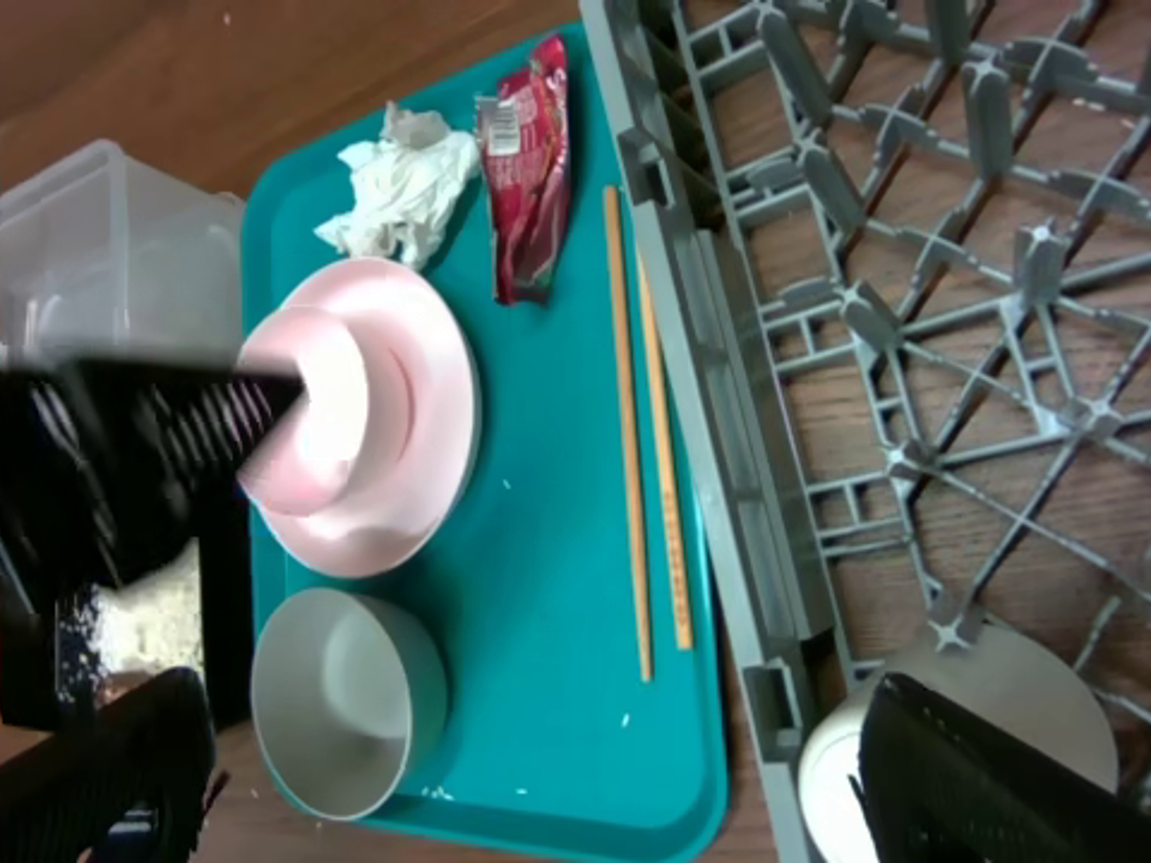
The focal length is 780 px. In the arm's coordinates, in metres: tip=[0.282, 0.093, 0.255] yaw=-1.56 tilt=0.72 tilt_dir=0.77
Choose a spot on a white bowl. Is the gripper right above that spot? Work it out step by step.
White bowl: pixel (351, 686)
Going straight down, the gripper lands at: (859, 555)
Error right in the image ≈ -0.285 m
Error up in the image ≈ -0.095 m
Image right, in the arm's axes = (cos(yaw), sin(yaw)) = (cos(-1.56), sin(-1.56)) = (0.011, -1.000)
Image up, in the arm's axes = (-sin(yaw), cos(yaw)) = (1.000, 0.011)
Move = error right · image right + error up · image up = -0.285 · (0.011, -1.000) + (-0.095) · (1.000, 0.011) = (-0.098, 0.284) m
Target = tip + move = (0.282, 0.093) + (-0.098, 0.284) = (0.184, 0.377) m
Length of the move = √((-0.098)² + 0.284²) = 0.300 m
Lined up (within 0.02 m)? 0.300 ≥ 0.02, so no
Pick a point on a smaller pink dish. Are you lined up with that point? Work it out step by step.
Smaller pink dish: pixel (334, 447)
Going straight down, the gripper lands at: (859, 555)
Error right in the image ≈ -0.261 m
Error up in the image ≈ 0.045 m
Image right, in the arm's axes = (cos(yaw), sin(yaw)) = (cos(-1.56), sin(-1.56)) = (0.011, -1.000)
Image up, in the arm's axes = (-sin(yaw), cos(yaw)) = (1.000, 0.011)
Move = error right · image right + error up · image up = -0.261 · (0.011, -1.000) + 0.045 · (1.000, 0.011) = (0.042, 0.261) m
Target = tip + move = (0.282, 0.093) + (0.042, 0.261) = (0.324, 0.354) m
Length of the move = √(0.042² + 0.261²) = 0.264 m
Lined up (within 0.02 m)? 0.264 ≥ 0.02, so no
